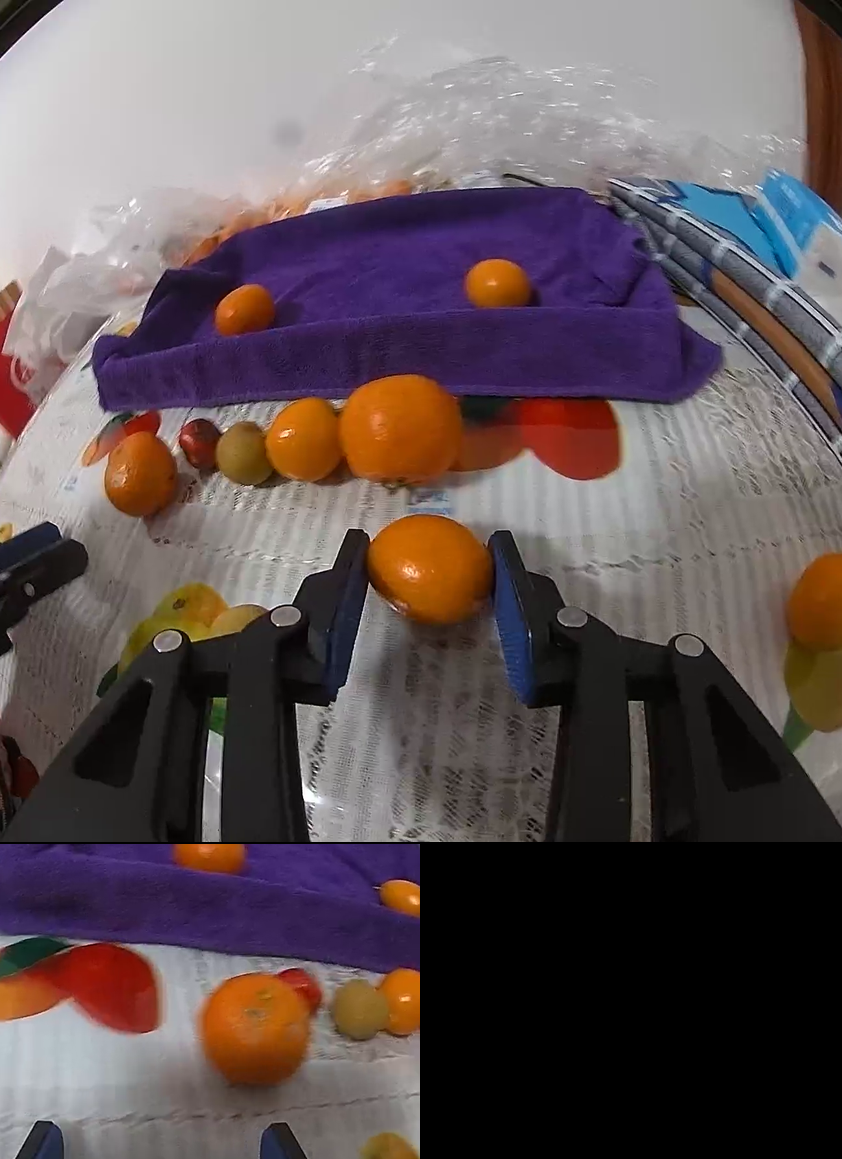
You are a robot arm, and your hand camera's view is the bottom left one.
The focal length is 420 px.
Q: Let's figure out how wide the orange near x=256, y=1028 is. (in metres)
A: Just about 0.040 metres.
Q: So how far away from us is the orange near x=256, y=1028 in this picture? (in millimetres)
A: The camera is 134 millimetres from the orange near x=256, y=1028.
